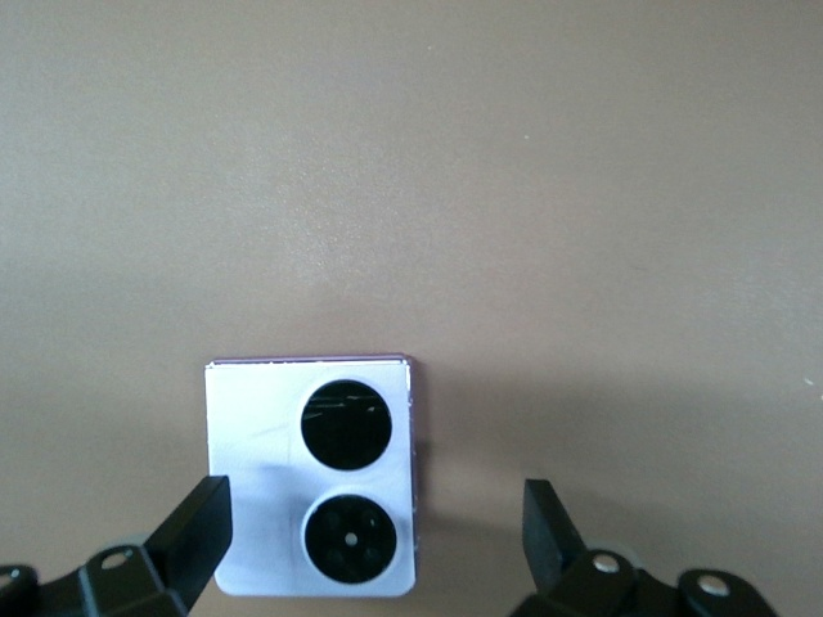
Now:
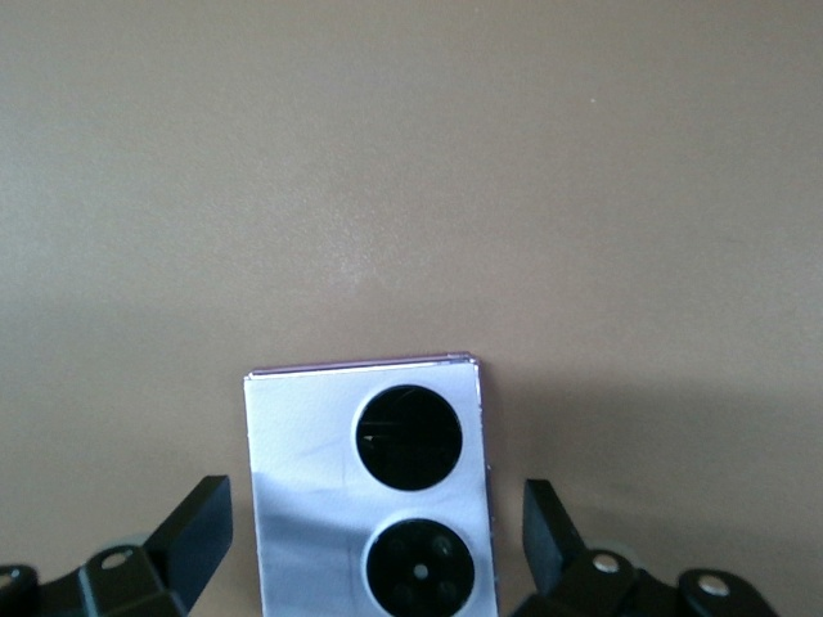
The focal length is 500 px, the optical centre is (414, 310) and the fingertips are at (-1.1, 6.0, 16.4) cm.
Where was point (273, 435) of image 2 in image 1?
[228, 417]
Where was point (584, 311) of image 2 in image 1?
[507, 322]
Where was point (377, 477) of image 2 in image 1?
[317, 458]
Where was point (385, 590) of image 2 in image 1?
[320, 554]
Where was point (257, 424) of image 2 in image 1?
[215, 408]
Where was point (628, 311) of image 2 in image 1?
[545, 324]
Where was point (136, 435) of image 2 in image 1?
[107, 411]
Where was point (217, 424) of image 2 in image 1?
[181, 406]
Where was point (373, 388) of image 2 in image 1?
[317, 381]
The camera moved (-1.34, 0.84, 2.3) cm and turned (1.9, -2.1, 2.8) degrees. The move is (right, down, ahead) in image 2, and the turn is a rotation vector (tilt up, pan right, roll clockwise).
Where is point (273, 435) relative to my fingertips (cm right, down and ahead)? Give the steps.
Same point in image 1: (228, 417)
Lens distortion: small
With the camera's turn undone = (228, 417) rotated by (-1.9, 2.1, -2.8) degrees = (253, 441)
Shift in x = 253 - 273 = -20 px
Pixels from centre = 253 - 414 = -161 px
Depth = (focal length × move right - pixels from centre × move ahead) / shift = (500 × (-1.34) - (-161) × 2.3) / (-20) = (-670 - (-370.3)) / (-20) = -299.7 / (-20) = 15.0 cm
Right of the camera = (x - centre x) × depth / focal length = (273 - 414) × 15.0 / 500 = -4.2 cm
Down from the camera = (y - centre y) × depth / focal length = (435 - 310) × 15.0 / 500 = 3.8 cm
Offset = (right, down, depth) - fingertips = (-4.2, 3.8, 15.0) - (-1.1, 6.0, 16.4) = (-3.1, -2.2, -1.4) cm
If I closed now, would that point be between the fingertips? no
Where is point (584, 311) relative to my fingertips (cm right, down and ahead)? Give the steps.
Same point in image 1: (507, 322)
Lens distortion: small
With the camera's turn undone = (507, 322) rotated by (-1.9, 2.1, -2.8) degrees = (527, 334)
Shift in x = 527 - 584 = -57 px
Pixels from centre = 527 - 414 = 113 px
Depth = (focal length × move right - pixels from centre × move ahead) / shift = (500 × (-1.34) - 113 × 2.3) / (-57) = (-670 - 259.9) / (-57) = -929.9 / (-57) = 16.3 cm
Right of the camera = (x - centre x) × depth / focal length = (584 - 414) × 16.3 / 500 = 5.5 cm
Down from the camera = (y - centre y) × depth / focal length = (311 - 310) × 16.3 / 500 = 0.0 cm
Offset = (right, down, depth) - fingertips = (5.5, 0.0, 16.3) - (-1.1, 6.0, 16.4) = (6.6, -6.0, -0.1) cm
If I closed now, would that point be between the fingertips? no
